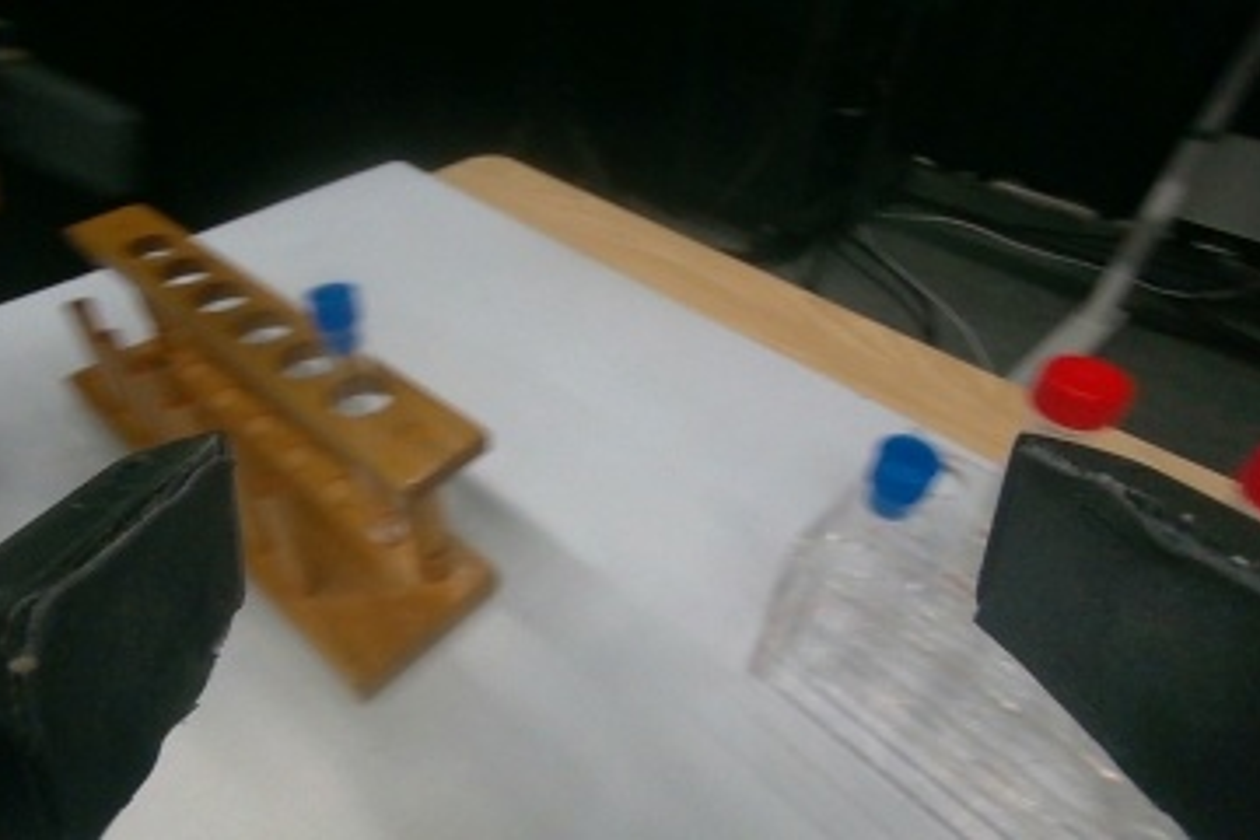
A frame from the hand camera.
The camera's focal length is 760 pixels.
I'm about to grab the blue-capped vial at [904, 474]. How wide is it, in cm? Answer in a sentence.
From the image, the width of the blue-capped vial at [904, 474] is estimated at 2.1 cm.
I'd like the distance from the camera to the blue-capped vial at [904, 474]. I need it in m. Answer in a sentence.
The z-distance from the camera to the blue-capped vial at [904, 474] is 0.191 m.
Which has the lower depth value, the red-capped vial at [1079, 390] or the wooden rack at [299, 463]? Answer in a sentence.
Comparing the red-capped vial at [1079, 390] and the wooden rack at [299, 463], the smaller distance from the camera belongs to the red-capped vial.
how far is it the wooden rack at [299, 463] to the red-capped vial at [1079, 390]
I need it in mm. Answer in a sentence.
The actual distance between the wooden rack at [299, 463] and the red-capped vial at [1079, 390] is close to 282 mm.
